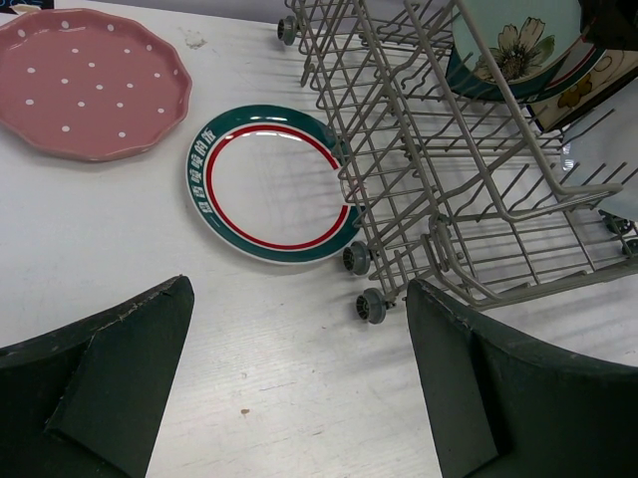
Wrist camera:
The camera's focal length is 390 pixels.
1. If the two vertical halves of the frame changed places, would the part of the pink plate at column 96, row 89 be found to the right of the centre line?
Yes.
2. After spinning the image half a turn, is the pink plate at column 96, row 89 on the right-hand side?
Yes.
